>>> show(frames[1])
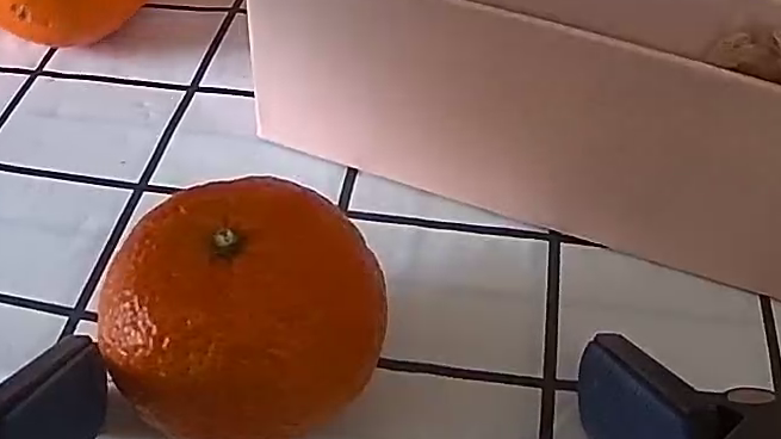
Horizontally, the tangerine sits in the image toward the left.
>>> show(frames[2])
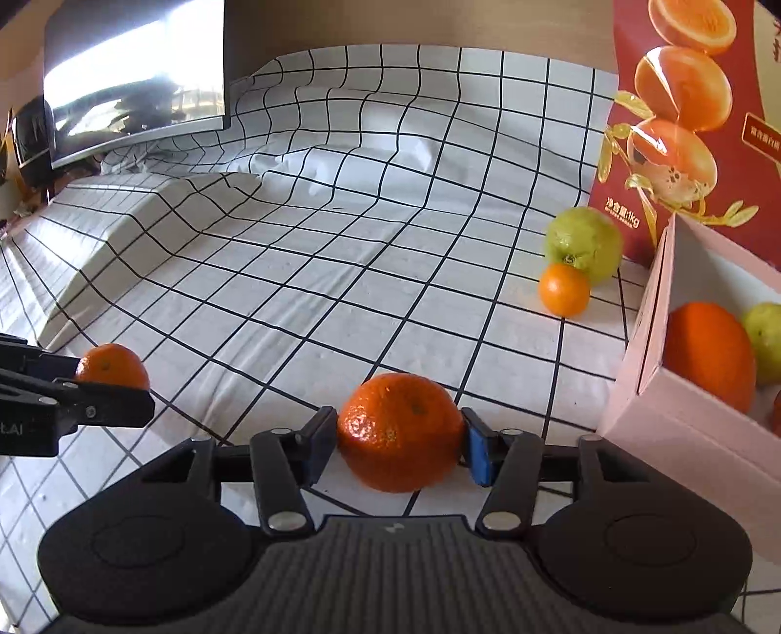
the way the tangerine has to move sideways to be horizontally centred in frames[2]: left.
